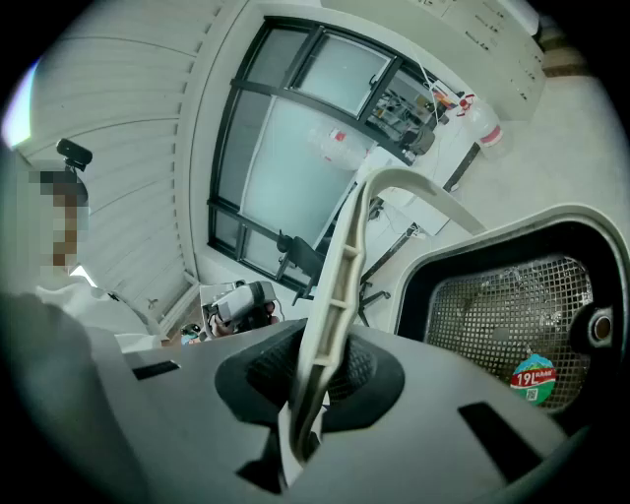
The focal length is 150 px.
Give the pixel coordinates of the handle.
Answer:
[340,295]

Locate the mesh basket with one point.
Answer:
(511, 314)

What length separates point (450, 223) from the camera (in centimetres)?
95.7

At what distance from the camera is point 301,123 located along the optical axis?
1274mm

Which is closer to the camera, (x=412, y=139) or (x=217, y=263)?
(x=412, y=139)

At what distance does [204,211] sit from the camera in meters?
1.939

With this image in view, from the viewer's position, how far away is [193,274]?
2.459m

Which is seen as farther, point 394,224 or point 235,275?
point 235,275

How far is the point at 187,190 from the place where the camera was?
4.937 ft

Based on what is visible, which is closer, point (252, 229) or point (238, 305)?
point (238, 305)

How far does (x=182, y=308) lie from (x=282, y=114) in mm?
3331

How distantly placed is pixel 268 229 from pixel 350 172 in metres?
1.330

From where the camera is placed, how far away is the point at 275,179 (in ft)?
5.484

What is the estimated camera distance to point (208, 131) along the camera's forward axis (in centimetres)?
122.0

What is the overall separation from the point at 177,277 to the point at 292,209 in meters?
2.554

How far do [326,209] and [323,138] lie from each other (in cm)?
93.8

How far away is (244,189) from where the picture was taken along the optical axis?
1794mm

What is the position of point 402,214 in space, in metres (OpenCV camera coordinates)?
(0.826, -0.326, 1.281)

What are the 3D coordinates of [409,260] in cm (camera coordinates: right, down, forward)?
(89.1, 11.5, 127.7)
